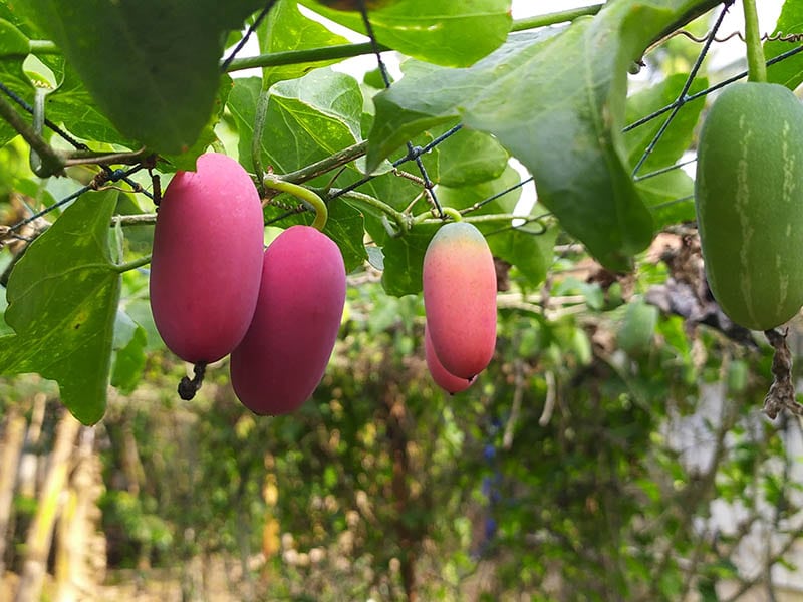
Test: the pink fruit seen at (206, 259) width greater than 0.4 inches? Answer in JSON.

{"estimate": true}

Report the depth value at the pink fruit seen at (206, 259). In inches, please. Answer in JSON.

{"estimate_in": 11.4}

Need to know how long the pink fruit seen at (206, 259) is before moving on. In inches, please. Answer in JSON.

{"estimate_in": 2.1}

